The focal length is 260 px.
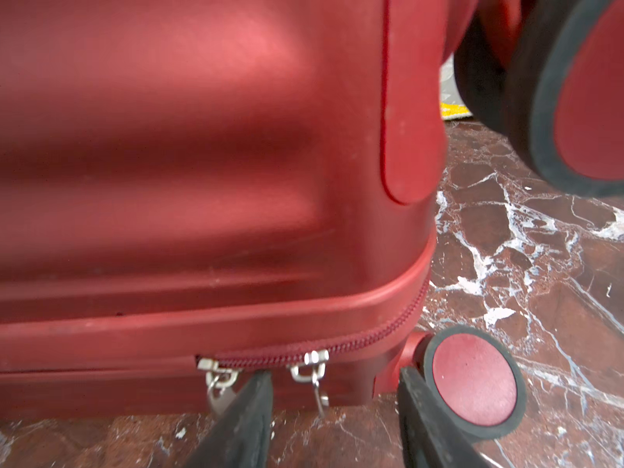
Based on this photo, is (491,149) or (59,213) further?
(491,149)

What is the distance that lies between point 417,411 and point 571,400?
18.3 cm

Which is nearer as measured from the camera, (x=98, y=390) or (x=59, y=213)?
(x=59, y=213)

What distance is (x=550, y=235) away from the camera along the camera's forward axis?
26.2 cm

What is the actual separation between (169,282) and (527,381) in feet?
0.773

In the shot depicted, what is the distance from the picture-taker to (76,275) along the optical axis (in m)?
0.080

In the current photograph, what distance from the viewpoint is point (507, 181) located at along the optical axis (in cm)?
33.5

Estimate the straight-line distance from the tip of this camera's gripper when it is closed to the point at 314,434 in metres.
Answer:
0.114

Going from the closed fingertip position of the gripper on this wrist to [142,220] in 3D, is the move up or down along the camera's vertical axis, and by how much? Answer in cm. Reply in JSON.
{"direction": "up", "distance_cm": 5.3}

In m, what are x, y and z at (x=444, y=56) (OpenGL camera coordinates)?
(0.029, 0.036, -0.055)

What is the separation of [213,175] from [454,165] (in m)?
0.407

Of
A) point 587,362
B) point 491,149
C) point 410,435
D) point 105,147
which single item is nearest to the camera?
point 105,147

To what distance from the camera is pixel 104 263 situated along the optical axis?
7.8 centimetres

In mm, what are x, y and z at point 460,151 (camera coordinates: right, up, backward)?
(242, 126, -406)

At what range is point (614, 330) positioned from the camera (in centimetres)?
18.9

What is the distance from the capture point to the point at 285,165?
0.201 feet

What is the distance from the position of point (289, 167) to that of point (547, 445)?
225mm

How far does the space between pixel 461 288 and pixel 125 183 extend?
0.259 meters

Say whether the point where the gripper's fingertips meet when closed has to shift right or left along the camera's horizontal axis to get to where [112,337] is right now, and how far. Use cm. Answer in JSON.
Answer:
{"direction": "left", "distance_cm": 7.4}

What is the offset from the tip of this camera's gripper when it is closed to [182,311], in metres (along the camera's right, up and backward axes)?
(-0.050, 0.027, 0.007)

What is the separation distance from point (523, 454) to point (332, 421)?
0.394ft

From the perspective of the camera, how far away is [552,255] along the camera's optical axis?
24.5 centimetres

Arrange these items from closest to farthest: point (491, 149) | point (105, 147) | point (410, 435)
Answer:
point (105, 147)
point (410, 435)
point (491, 149)

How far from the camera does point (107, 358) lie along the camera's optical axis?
100 mm

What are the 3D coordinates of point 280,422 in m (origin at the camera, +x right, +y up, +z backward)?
(-0.021, -0.123, -0.186)

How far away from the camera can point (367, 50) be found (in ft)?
0.159
